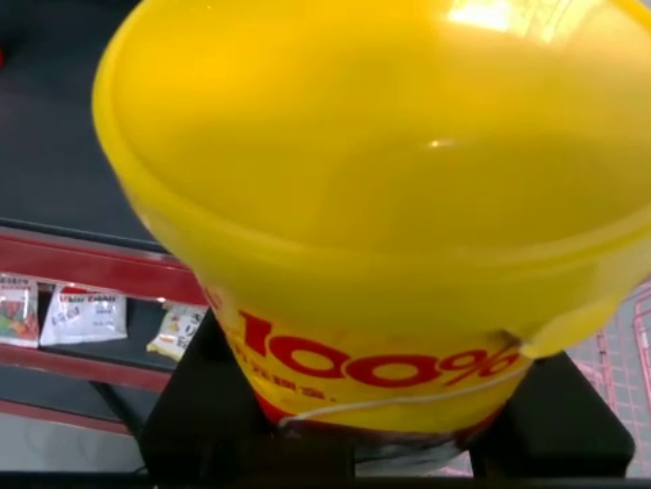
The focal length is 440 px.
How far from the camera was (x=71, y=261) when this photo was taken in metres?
0.342

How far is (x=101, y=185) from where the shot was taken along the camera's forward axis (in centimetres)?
36.3

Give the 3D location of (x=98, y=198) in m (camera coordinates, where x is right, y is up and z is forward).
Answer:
(-0.181, 0.036, 0.356)

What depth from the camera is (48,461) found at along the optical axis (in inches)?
41.39

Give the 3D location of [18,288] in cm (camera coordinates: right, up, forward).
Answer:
(-50.3, -7.2, 73.0)

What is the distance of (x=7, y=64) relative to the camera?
0.443 meters

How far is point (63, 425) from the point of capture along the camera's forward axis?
3.527 feet

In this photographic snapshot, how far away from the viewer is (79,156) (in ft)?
1.244

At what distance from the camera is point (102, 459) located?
3.434ft

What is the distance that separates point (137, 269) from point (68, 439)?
3.183ft

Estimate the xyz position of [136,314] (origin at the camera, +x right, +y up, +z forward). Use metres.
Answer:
(-0.315, -0.117, 0.746)

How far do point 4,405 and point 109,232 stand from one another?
1.008 metres

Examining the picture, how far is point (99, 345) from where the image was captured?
723 mm

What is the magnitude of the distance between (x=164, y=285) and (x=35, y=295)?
524mm

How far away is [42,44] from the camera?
0.461 m
